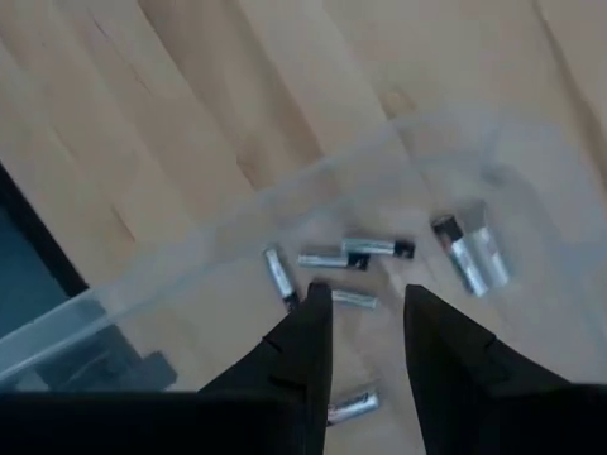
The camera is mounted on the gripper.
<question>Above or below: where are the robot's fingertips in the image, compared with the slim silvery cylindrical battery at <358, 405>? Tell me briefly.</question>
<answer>The robot's fingertips appear above the slim silvery cylindrical battery at <358, 405> in the image.</answer>
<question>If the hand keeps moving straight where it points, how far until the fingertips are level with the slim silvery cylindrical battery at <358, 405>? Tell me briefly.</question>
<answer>Around 12 cm forward.</answer>
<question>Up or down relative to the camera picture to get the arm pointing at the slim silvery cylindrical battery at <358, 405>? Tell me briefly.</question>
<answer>Down from the camera's view.</answer>
